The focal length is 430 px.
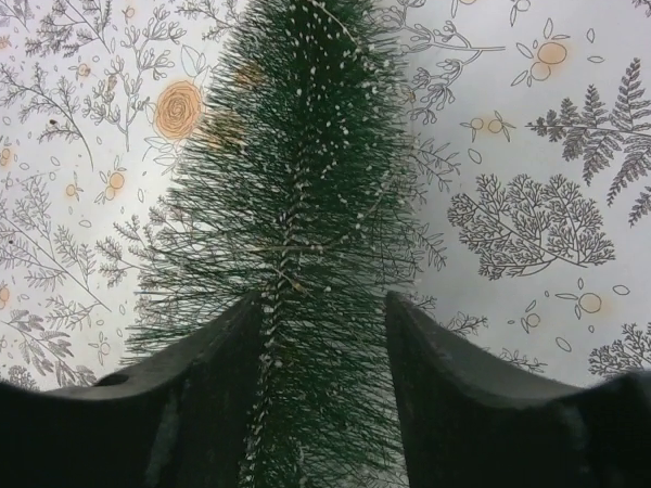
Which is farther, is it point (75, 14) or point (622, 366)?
point (75, 14)

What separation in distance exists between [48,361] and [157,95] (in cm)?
20.2

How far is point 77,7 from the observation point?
319mm

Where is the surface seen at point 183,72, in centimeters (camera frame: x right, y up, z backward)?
(-9.4, 11.4, -28.1)

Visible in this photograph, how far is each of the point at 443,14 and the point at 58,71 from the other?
0.282 meters

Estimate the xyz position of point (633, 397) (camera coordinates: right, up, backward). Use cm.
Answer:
(2.4, -1.2, -3.3)

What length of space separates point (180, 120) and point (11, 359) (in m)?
0.217

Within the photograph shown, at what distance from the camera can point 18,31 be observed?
0.339m

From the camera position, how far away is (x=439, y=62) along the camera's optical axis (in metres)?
0.226

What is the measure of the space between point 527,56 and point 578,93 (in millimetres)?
31

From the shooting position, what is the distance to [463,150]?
8.59 inches

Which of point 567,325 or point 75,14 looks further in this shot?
point 75,14

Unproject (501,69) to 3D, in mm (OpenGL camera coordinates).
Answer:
(90, 89, -215)

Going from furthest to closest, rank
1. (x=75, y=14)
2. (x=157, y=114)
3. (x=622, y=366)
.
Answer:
(x=75, y=14), (x=157, y=114), (x=622, y=366)

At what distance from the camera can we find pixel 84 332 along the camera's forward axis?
0.289 meters

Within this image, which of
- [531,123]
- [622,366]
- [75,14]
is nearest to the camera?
[622,366]

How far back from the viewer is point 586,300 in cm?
19.4

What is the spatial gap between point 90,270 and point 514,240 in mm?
270

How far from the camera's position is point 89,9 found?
0.315m

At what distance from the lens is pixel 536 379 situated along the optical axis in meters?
0.075

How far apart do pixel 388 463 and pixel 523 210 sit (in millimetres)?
143

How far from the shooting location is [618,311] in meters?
0.189

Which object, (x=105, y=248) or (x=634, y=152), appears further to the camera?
(x=105, y=248)
